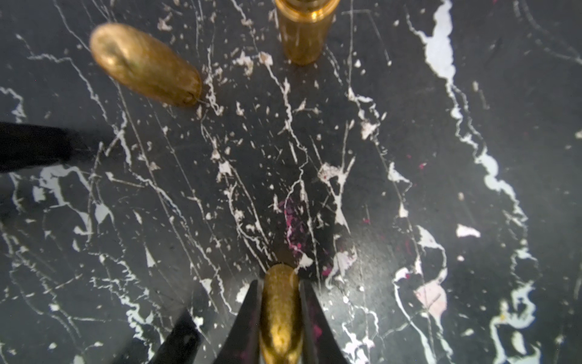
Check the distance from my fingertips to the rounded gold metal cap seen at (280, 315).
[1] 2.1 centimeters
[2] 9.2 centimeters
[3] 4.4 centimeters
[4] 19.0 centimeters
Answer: 1
